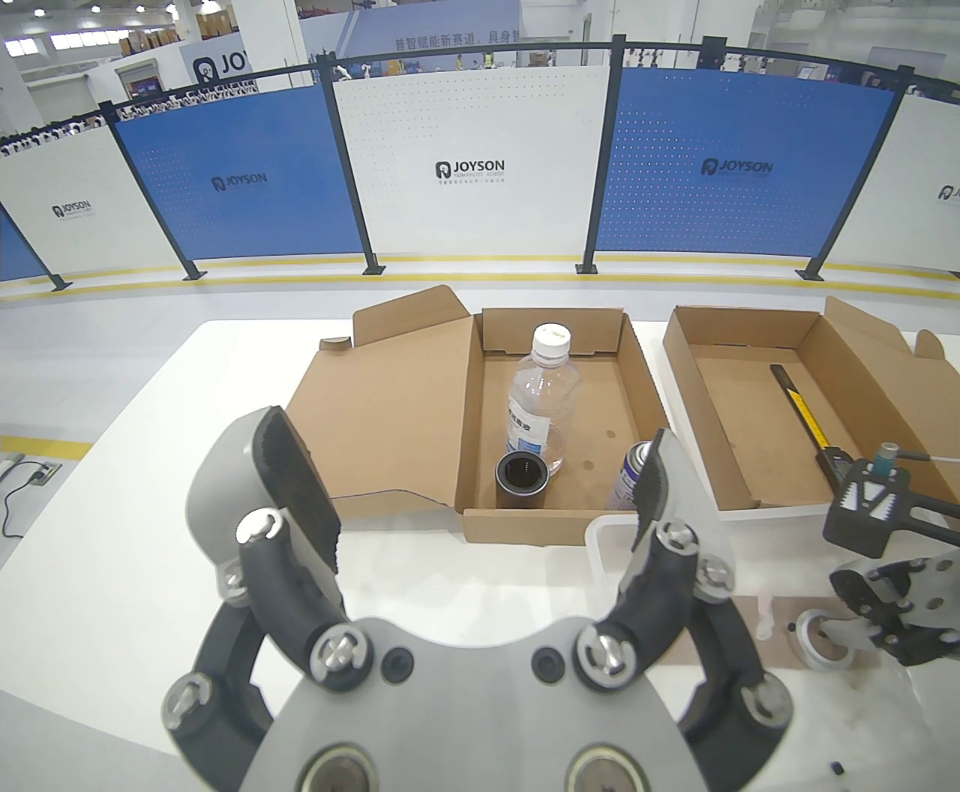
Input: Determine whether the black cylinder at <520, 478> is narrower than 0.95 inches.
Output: No
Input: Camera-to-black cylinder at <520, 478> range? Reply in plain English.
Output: About 14 inches.
